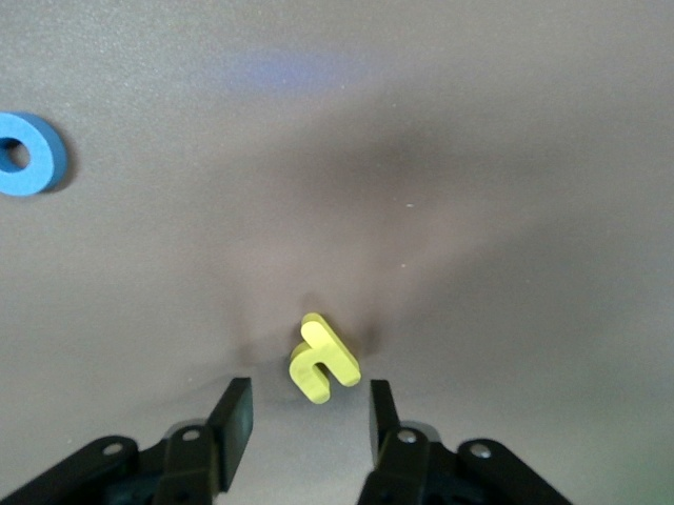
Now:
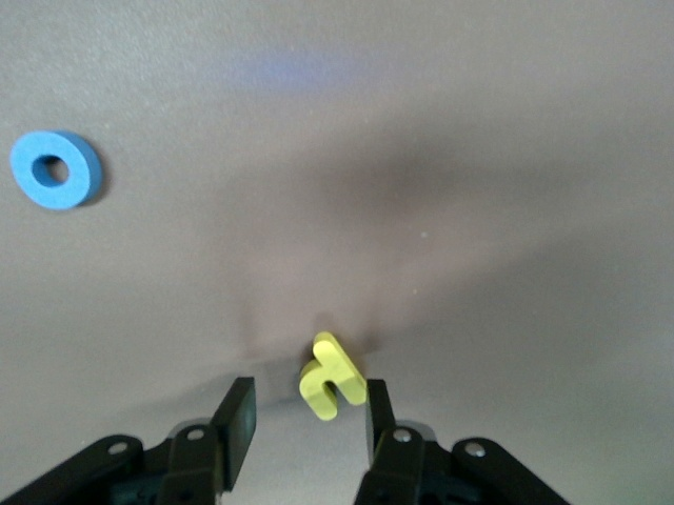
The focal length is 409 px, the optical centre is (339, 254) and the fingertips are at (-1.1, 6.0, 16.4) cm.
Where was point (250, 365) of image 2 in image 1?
[238, 352]
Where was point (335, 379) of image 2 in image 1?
[326, 361]
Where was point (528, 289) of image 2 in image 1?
[523, 270]
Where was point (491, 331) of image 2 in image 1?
[487, 314]
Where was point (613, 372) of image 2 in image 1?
[611, 353]
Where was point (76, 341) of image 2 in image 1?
[55, 336]
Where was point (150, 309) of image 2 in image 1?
[129, 298]
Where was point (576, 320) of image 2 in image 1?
[572, 300]
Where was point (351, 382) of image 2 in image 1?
[342, 363]
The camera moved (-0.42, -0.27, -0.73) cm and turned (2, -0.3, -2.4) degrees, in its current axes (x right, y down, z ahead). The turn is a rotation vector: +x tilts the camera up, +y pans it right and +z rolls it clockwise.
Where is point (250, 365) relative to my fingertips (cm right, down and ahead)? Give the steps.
Match in image 1: (238, 352)
Lens distortion: small
With the camera's turn undone = (238, 352) rotated by (-2, 0.3, 2.4) degrees = (235, 363)
Disparity in x = 235 − 250 = -15 px
Pixels from centre = 235 − 339 = -104 px
Depth = (focal length × move right − pixels from centre × move ahead) ÷ disparity = (409 × (-0.42) − (-104) × (-0.73)) ÷ (-15) = (-171.78 − 75.92) ÷ (-15) = -247.7 ÷ (-15) = 16.5 cm
Right of the camera = (x − centre x) × depth ÷ focal length = (250 − 339) × 16.5 ÷ 409 = -3.6 cm
Down from the camera = (y − centre y) × depth ÷ focal length = (365 − 254) × 16.5 ÷ 409 = 4.5 cm
From the fingertips = (right, down, depth) − fingertips = (-3.6, 4.5, 16.5) − (-1.1, 6.0, 16.4) = (-2.5, -1.5, 0.1) cm
Would closing now pinch that exact spot? maybe
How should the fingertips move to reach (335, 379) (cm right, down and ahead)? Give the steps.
Match in image 1: (326, 361)
Lens distortion: small
With the camera's turn undone = (326, 361) rotated by (-2, 0.3, 2.4) degrees = (323, 376)
Disparity in x = 323 − 335 = -12 px
Pixels from centre = 323 − 339 = -16 px
Depth = (focal length × move right − pixels from centre × move ahead) ÷ disparity = (409 × (-0.42) − (-16) × (-0.73)) ÷ (-12) = (-171.78 − 11.68) ÷ (-12) = -183.46 ÷ (-12) = 15.3 cm
Right of the camera = (x − centre x) × depth ÷ focal length = (335 − 339) × 15.3 ÷ 409 = -0.1 cm
Down from the camera = (y − centre y) × depth ÷ focal length = (379 − 254) × 15.3 ÷ 409 = 4.7 cm
From the fingertips = (right, down, depth) − fingertips = (-0.1, 4.7, 15.3) − (-1.1, 6.0, 16.4) = (1.0, -1.3, -1.1) cm
Would closing now pinch that exact spot? maybe
